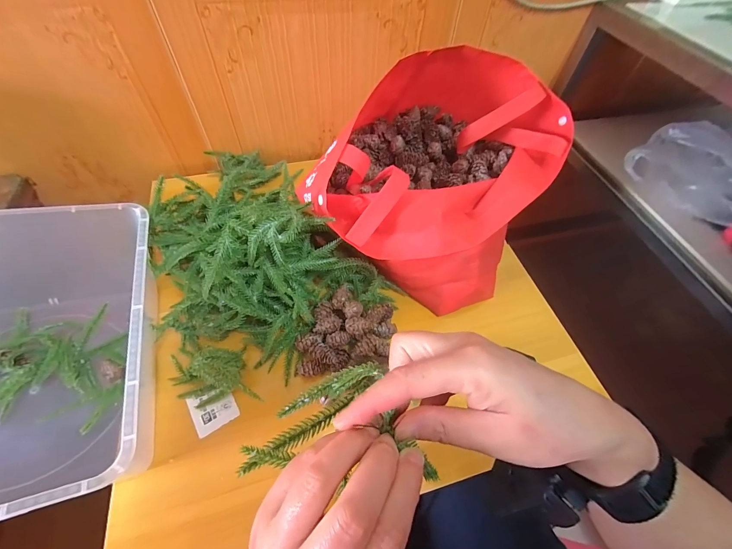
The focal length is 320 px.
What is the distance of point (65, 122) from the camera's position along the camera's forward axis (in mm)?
520

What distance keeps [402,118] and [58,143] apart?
580 mm

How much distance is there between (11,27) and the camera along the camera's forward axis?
1.365 ft

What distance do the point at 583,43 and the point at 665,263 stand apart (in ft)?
1.377

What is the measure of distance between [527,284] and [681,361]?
36.6cm

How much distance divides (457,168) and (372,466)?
0.450 meters

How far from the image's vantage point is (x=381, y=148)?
0.518m

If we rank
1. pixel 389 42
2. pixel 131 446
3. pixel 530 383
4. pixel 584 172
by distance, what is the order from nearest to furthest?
pixel 530 383 → pixel 131 446 → pixel 389 42 → pixel 584 172

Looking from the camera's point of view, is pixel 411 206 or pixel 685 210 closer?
pixel 411 206

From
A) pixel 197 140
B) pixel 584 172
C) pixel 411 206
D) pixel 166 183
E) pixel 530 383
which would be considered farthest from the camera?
pixel 584 172

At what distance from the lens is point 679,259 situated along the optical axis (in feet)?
1.664

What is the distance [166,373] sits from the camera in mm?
410

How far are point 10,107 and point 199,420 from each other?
0.564m

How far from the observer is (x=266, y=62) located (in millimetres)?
512

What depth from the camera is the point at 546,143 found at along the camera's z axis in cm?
45.1

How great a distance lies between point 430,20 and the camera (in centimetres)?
52.0

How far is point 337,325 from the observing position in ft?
1.354

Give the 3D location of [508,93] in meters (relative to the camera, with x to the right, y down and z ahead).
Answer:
(0.206, -0.261, 0.464)

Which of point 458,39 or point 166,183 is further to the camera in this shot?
point 458,39

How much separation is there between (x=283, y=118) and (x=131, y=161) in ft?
0.962

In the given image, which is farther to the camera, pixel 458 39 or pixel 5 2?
pixel 458 39

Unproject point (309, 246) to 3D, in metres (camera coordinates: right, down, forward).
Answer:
(-0.075, -0.038, 0.428)

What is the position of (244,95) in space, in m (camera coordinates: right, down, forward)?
(-0.207, -0.306, 0.545)
